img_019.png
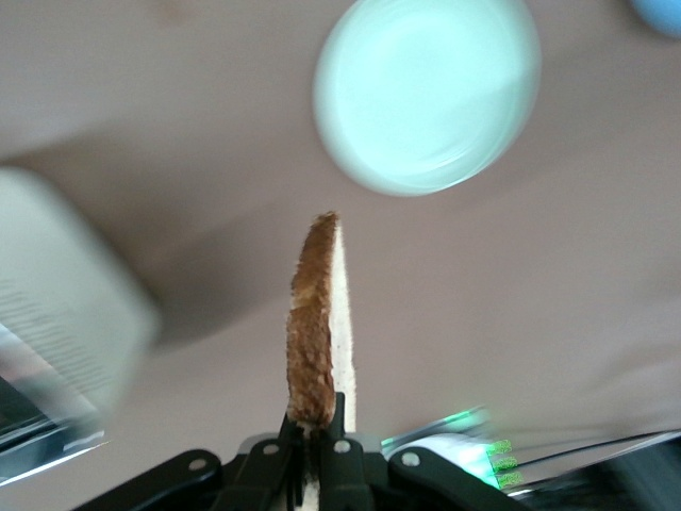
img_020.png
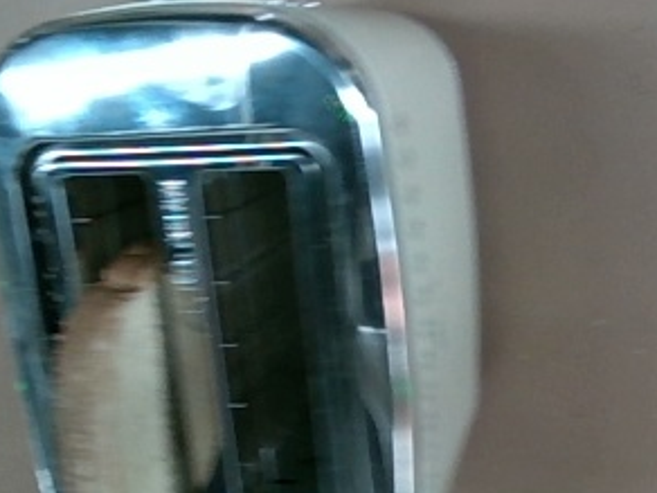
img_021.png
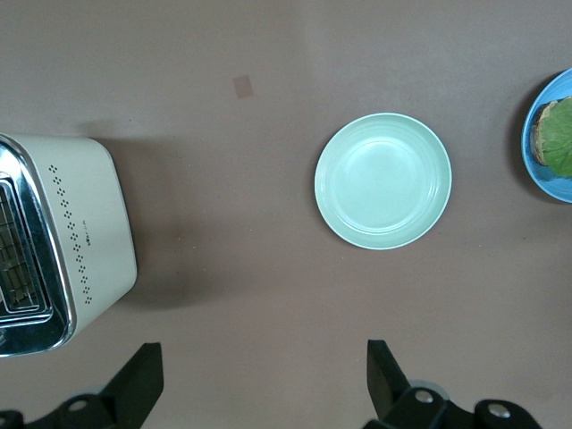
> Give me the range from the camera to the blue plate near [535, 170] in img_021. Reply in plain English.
50.7 centimetres, roughly.
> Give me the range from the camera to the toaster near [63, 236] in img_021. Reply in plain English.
The camera is 38.1 centimetres from the toaster near [63, 236] in img_021.
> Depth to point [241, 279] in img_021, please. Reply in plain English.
The camera is 56.2 centimetres from point [241, 279] in img_021.
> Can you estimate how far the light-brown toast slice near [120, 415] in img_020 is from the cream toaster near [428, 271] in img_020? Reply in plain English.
Roughly 12.4 centimetres.
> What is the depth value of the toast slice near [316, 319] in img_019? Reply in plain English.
I'd estimate 13.0 centimetres.
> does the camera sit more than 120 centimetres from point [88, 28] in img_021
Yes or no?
No.
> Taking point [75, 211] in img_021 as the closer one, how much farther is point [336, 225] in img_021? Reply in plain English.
Looks like 11.7 centimetres.
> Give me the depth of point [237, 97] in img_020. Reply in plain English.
Roughly 29.8 centimetres.
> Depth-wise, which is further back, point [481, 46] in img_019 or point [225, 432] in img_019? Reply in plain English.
That would be point [225, 432] in img_019.
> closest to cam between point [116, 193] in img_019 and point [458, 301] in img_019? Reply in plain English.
It's point [116, 193] in img_019.
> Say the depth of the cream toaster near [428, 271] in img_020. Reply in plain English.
Depth: 34.3 centimetres.
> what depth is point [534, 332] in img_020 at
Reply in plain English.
Depth: 47.8 centimetres.
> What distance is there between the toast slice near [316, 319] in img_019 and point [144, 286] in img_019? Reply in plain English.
Close to 43.0 centimetres.
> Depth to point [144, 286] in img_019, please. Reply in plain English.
49.3 centimetres, roughly.
